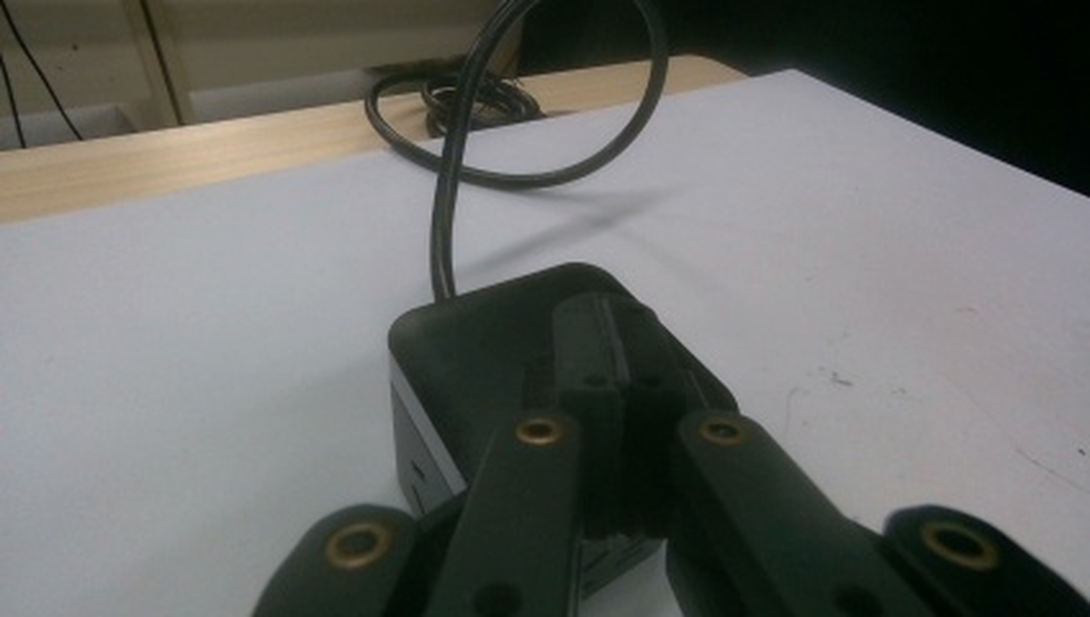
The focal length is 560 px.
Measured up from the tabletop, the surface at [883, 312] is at 0.000 m.
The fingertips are 0.065 m off the tabletop.
